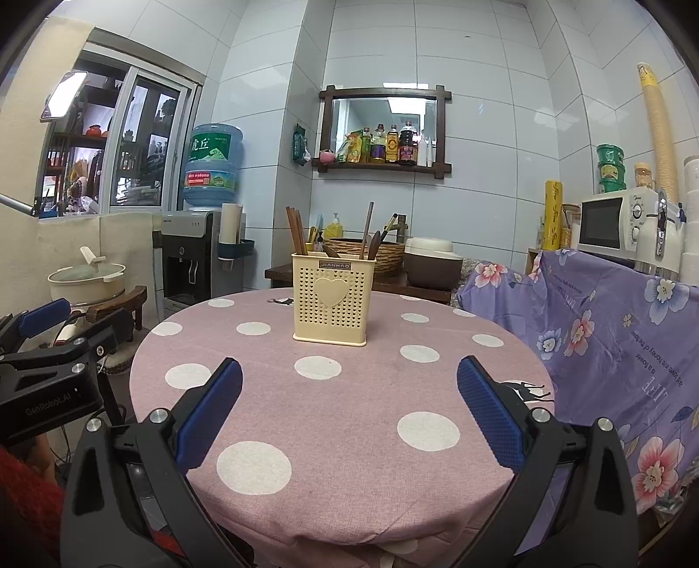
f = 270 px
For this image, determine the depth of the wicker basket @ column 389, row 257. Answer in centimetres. Somewhere near 111.6 cm.
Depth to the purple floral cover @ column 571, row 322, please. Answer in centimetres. 71.4 cm.
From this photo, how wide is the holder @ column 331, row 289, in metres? 0.131 m, roughly.
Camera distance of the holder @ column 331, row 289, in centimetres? Around 45.7 cm.
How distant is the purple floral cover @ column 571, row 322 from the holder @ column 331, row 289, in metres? Estimated: 0.881 m.
